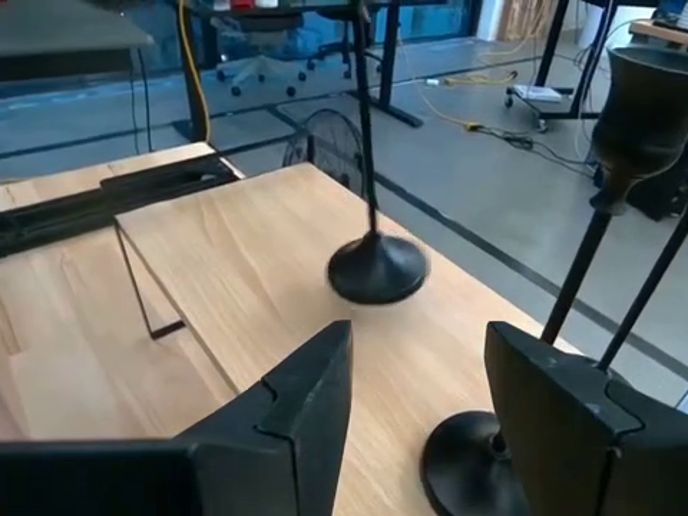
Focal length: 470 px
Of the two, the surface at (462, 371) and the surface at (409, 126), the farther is the surface at (409, 126).
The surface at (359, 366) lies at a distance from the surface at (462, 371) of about 67 mm.
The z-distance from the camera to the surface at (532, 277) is 1968 mm.
